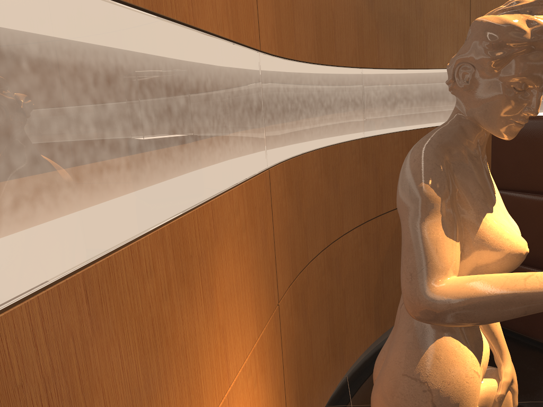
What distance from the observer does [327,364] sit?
8.19 ft

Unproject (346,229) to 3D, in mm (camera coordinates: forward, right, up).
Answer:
(2666, 422, -146)

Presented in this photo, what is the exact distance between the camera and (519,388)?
8.77 feet

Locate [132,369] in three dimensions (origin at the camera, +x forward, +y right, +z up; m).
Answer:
(0.81, -0.24, -0.29)

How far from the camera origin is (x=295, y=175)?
2014 mm

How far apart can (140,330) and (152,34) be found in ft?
1.82

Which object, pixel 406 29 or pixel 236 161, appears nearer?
pixel 236 161

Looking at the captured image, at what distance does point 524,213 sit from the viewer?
3.03 m

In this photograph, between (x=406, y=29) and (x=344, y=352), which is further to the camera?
(x=406, y=29)

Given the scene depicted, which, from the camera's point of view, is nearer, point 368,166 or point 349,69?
point 349,69

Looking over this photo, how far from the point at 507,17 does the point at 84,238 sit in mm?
832

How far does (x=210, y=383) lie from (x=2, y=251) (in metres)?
0.71

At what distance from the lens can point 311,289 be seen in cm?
225

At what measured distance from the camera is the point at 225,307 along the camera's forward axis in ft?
4.06

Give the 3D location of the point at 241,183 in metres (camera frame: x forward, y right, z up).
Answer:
(1.40, -0.09, 0.06)

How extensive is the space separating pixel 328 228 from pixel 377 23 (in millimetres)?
1314

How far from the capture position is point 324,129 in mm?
2368

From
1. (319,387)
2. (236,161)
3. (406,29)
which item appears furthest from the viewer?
(406,29)

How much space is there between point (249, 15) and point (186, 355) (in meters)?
1.04

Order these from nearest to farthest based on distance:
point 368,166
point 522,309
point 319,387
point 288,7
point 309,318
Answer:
point 522,309 → point 288,7 → point 309,318 → point 319,387 → point 368,166

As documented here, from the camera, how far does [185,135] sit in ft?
3.39

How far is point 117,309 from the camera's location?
766mm

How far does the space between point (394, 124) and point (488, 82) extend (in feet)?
7.25
